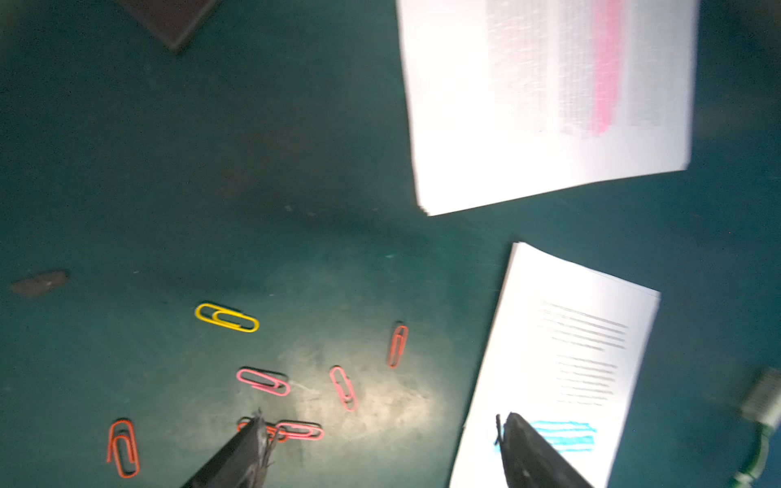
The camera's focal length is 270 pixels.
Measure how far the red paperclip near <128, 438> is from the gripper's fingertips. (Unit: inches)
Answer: About 5.3in.
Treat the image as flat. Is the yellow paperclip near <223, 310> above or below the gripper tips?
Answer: Above.
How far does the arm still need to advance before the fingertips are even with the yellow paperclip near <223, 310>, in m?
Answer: About 0.053m.
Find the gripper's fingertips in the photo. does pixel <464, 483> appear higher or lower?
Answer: Lower.
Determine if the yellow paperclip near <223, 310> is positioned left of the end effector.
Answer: Yes.
